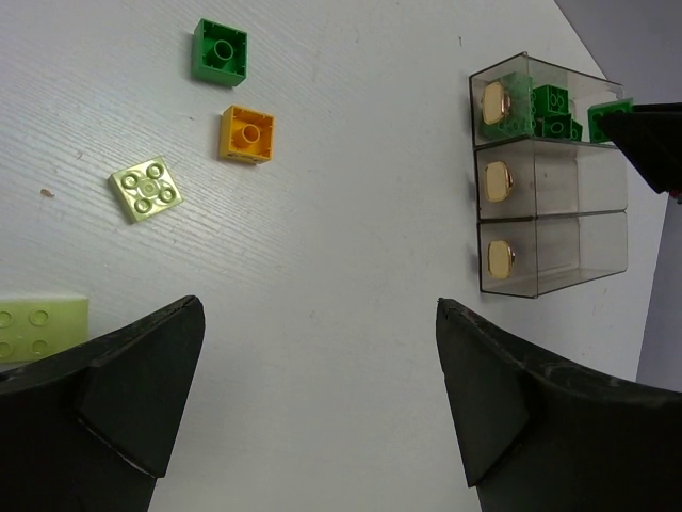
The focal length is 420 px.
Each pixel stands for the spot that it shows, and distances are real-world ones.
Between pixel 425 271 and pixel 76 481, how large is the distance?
0.366 metres

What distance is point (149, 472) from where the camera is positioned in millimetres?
107

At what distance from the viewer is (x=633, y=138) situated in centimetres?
34.4

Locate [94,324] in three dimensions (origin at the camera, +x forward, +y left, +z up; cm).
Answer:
(25.6, 14.7, -4.0)

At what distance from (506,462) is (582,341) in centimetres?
60.1

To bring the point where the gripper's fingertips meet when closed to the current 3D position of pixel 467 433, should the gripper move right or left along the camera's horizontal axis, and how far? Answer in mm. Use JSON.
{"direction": "right", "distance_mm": 42}

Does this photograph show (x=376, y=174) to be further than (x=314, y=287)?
Yes

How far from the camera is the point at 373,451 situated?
1.253 feet

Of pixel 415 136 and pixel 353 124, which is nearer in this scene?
pixel 353 124

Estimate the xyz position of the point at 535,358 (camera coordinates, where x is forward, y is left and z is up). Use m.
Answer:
(0.088, -0.043, -0.021)

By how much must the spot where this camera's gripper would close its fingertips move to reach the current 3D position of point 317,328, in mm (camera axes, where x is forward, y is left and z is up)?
(197, 8, -39)

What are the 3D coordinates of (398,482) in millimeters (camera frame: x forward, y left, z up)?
(399, -62, -213)

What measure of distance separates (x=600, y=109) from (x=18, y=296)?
457 millimetres

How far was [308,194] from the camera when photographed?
0.340 m

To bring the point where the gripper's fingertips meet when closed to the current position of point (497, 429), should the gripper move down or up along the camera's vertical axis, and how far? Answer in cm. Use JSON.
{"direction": "down", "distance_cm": 2.1}

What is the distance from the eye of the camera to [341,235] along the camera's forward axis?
1.175 ft

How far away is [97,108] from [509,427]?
0.280 meters

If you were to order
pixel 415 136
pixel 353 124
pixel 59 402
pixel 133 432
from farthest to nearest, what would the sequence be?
pixel 415 136, pixel 353 124, pixel 133 432, pixel 59 402

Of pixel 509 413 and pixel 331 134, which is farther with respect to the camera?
pixel 331 134

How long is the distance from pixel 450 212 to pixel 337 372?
0.202 meters

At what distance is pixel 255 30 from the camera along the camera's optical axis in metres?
0.311

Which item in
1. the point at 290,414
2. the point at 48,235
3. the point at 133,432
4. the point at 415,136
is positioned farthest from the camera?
the point at 415,136

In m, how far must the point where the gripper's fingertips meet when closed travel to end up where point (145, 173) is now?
0.166

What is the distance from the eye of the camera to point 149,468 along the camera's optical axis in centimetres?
10.7

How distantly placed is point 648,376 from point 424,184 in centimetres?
62.3

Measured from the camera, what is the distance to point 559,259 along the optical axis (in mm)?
556

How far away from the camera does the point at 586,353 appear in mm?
600
